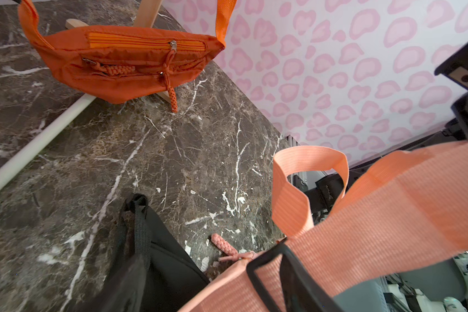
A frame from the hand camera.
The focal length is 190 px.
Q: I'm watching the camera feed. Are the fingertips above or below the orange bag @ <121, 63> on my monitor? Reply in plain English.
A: The fingertips appear below the orange bag @ <121, 63> in the photo.
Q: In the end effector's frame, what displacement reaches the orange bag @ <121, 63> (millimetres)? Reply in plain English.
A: Should be 142 millimeters left, 76 millimeters up and 264 millimeters forward.
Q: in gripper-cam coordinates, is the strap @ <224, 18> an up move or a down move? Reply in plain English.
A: Up, in its own frame.
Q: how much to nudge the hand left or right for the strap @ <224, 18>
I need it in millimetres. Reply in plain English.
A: Estimate: 23 millimeters right.
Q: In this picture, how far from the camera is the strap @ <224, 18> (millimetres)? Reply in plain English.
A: Close to 338 millimeters.
